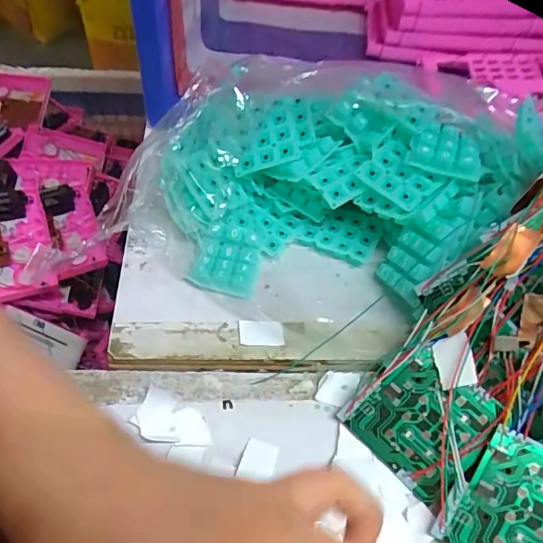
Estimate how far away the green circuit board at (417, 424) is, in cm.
28.2
